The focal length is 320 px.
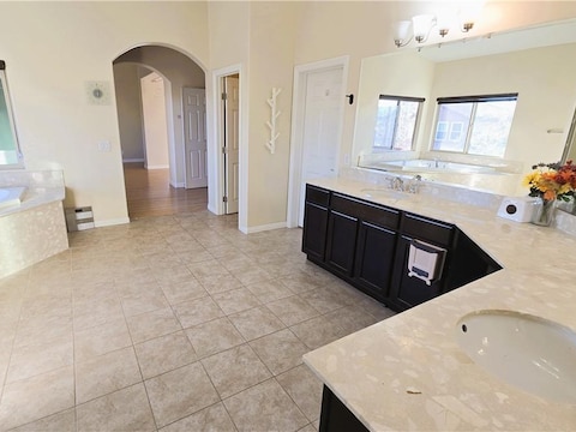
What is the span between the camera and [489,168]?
8.27ft

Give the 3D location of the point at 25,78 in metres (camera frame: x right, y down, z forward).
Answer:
(-3.01, -1.57, 3.43)

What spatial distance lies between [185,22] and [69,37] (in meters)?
1.47

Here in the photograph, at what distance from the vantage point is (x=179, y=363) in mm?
1961

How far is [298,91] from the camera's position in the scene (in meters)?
4.08

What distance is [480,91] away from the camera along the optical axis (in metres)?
2.47

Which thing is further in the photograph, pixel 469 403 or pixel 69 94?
pixel 69 94

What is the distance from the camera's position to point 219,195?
16.1ft

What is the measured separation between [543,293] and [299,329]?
1.48 meters

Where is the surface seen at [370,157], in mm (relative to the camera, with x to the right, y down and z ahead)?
(825, -596, 3407)

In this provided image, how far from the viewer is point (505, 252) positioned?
1708mm

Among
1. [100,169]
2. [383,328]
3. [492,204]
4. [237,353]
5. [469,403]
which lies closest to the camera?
[469,403]

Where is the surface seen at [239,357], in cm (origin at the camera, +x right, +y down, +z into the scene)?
(-32, 91, 205)

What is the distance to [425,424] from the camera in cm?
71

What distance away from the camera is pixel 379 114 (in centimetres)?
323

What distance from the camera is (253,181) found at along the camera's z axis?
4186 mm

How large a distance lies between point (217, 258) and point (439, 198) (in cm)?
221

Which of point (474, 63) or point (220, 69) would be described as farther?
point (220, 69)

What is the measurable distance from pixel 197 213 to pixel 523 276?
4.35 m

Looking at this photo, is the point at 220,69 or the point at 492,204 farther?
the point at 220,69

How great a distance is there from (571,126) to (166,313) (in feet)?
9.76

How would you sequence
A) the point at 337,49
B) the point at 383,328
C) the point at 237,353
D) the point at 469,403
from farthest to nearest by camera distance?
the point at 337,49, the point at 237,353, the point at 383,328, the point at 469,403

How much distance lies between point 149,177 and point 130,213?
3072 millimetres
